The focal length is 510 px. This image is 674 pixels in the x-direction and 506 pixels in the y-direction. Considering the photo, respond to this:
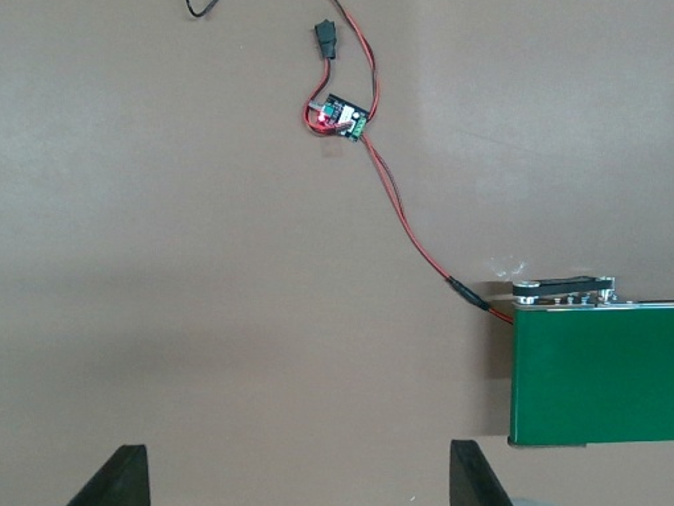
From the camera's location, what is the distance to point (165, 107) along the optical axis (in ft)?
1.838

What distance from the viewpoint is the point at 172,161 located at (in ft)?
1.862

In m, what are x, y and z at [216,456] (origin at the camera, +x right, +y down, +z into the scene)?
(-0.145, 0.245, 0.610)

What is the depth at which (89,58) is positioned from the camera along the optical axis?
1.808 ft

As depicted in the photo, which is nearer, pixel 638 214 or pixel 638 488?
pixel 638 214

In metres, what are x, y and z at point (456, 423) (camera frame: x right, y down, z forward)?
(0.145, 0.206, 0.614)

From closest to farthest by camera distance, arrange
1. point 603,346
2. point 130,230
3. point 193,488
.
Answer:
point 603,346, point 130,230, point 193,488

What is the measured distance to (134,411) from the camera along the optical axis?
601 millimetres

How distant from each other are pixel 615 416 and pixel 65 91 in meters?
0.689

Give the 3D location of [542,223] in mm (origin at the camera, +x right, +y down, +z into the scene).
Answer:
(236, -33, 587)

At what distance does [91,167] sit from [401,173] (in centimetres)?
34.4

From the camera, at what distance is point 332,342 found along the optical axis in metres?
0.598

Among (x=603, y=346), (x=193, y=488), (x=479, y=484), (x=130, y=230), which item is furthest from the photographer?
(x=193, y=488)

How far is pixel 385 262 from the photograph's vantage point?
1.929ft

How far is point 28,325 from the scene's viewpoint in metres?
0.585

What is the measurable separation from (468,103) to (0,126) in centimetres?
51.5

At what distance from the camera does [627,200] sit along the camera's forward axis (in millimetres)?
587

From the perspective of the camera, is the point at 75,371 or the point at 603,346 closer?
the point at 603,346

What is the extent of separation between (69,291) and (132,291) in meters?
0.073

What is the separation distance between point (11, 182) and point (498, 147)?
21.47 inches

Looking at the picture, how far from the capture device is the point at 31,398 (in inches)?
23.42

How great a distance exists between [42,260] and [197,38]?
0.303m
